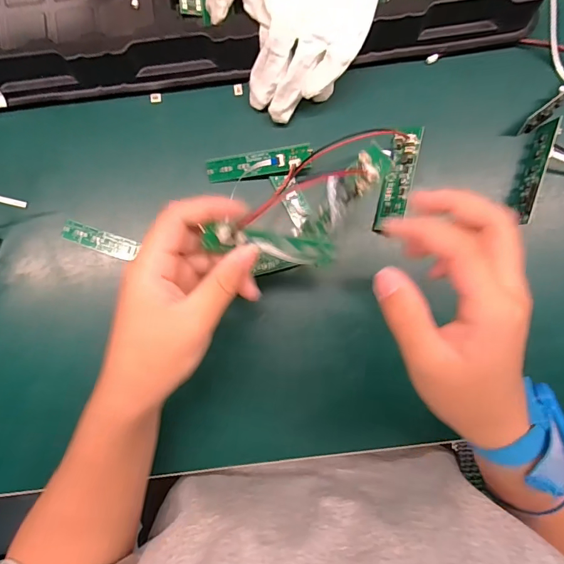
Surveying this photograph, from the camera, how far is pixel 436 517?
237mm

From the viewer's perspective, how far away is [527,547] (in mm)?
220

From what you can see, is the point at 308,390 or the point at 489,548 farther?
the point at 308,390

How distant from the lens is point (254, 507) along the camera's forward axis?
0.814 ft

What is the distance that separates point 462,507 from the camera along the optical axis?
24.3cm

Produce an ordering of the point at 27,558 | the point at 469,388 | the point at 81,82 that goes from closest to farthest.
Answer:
the point at 469,388
the point at 27,558
the point at 81,82

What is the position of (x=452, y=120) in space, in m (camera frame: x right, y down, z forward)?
(0.141, -0.134, 0.349)

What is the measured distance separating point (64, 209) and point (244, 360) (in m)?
0.20

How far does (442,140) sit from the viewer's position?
35.2 cm

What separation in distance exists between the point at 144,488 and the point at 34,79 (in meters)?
0.32

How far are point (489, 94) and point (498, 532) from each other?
1.059 ft

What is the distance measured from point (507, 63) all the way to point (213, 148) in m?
0.25

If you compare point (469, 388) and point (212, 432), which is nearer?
point (469, 388)

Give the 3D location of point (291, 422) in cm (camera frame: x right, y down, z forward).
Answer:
(0.7, 11.6, 32.8)

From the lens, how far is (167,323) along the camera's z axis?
20.9 centimetres

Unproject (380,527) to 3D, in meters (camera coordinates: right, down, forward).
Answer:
(0.059, 0.149, 0.237)

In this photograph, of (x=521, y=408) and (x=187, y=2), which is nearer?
(x=521, y=408)

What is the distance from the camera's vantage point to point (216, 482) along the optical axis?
28.8cm

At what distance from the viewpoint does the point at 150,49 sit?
0.32 m

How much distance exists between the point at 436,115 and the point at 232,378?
27.8 cm

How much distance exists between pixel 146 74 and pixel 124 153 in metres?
0.06

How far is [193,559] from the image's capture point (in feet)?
0.71

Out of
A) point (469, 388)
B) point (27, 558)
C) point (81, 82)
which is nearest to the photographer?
point (469, 388)
